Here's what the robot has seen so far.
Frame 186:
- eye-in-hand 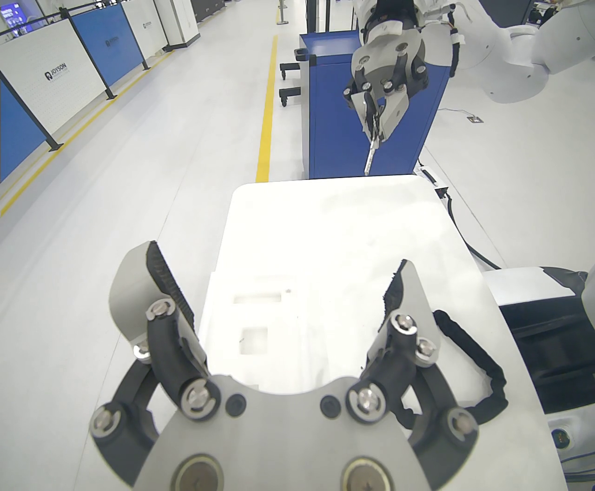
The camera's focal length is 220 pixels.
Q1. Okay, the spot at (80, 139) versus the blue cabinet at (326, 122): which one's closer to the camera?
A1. The blue cabinet at (326, 122) is nearer the lens.

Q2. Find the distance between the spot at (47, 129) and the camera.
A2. Somewhere near 2.29m.

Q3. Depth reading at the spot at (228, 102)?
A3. About 2.56m from the camera.

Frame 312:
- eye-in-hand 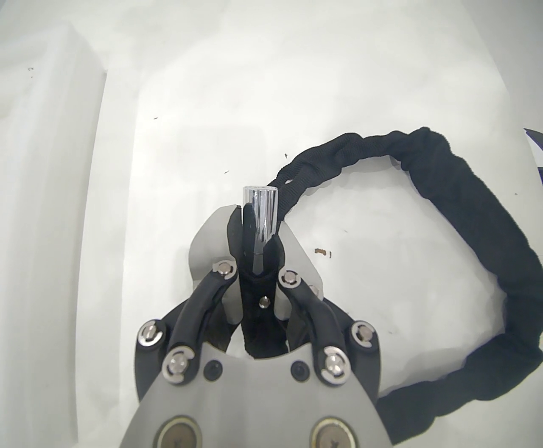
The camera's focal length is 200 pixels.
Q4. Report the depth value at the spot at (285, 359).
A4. Roughly 0.06m.

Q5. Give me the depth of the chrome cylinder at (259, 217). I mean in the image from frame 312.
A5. It's about 0.11m away.

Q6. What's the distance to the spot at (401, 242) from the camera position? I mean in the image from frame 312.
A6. I'd estimate 0.14m.

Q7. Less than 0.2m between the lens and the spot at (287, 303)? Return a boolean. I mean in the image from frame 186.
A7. False

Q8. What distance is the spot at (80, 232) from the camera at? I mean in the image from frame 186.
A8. 1.54m or so.

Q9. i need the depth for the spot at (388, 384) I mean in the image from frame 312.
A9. Its depth is about 0.12m.

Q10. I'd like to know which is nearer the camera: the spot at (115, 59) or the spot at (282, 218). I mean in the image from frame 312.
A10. The spot at (282, 218) sits closer.

